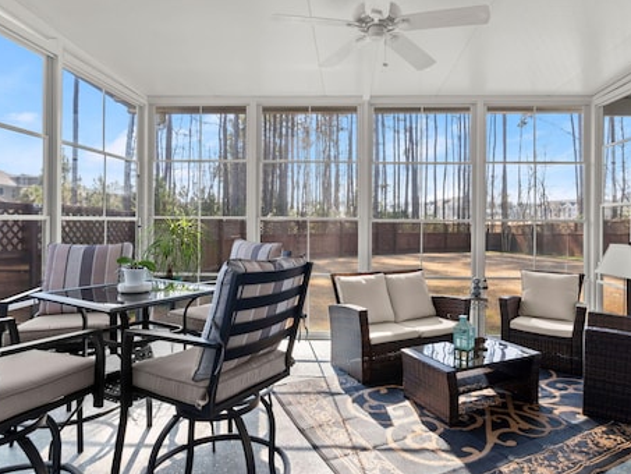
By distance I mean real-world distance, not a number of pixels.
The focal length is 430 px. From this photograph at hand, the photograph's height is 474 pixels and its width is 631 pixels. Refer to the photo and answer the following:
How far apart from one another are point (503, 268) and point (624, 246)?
1.45 m

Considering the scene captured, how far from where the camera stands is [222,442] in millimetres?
2666

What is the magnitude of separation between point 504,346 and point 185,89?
4.10 metres

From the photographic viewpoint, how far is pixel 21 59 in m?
3.33

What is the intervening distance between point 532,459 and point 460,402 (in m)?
0.84

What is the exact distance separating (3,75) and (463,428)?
3.97m

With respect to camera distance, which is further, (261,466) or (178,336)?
(261,466)

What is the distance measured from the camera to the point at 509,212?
15.7 ft

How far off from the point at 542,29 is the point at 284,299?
2851mm

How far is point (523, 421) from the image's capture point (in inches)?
111

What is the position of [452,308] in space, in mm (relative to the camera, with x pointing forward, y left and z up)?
(4006, -1292, -675)

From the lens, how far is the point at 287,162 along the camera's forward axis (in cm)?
493

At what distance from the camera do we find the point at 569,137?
4764 mm

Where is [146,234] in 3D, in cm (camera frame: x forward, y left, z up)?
(507, 192, 2)

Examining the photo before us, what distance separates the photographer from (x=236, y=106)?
16.5ft

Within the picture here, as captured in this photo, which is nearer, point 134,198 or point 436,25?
point 436,25

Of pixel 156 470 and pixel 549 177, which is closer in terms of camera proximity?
pixel 156 470

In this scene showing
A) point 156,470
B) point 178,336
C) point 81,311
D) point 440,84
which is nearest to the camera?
point 178,336

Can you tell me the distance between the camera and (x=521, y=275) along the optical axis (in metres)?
4.33

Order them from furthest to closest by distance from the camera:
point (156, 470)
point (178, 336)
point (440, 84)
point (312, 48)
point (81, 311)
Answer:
point (440, 84) → point (312, 48) → point (81, 311) → point (156, 470) → point (178, 336)

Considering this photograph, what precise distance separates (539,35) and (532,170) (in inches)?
74.8

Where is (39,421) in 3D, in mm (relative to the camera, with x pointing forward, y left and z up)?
(1833, 1120, -754)

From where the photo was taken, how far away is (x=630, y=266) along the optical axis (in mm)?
3357
